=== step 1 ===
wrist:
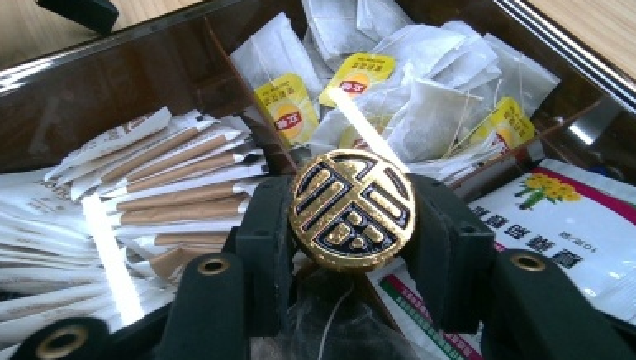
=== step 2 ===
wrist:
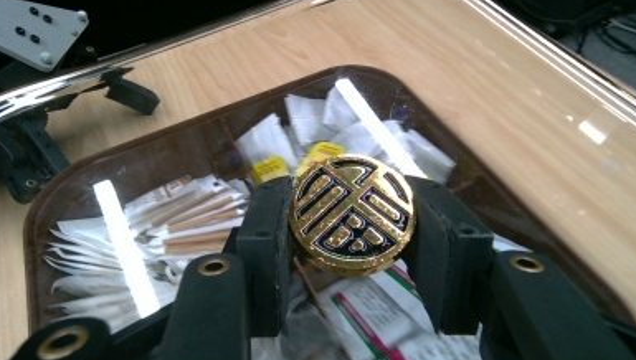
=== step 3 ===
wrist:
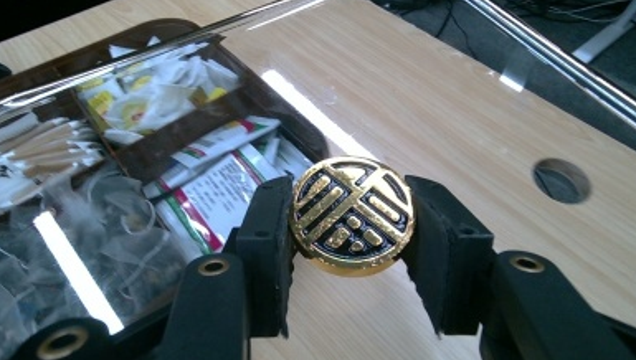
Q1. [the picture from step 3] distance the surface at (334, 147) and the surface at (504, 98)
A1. 19.4 cm

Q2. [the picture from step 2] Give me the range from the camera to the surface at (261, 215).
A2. 7.8 cm

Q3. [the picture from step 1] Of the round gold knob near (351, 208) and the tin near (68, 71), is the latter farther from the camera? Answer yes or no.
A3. yes

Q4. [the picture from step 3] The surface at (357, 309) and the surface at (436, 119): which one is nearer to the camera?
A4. the surface at (357, 309)

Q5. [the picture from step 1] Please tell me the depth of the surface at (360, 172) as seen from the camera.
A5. 9.2 cm

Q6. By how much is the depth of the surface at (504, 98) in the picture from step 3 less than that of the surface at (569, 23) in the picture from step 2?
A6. 98.1 cm

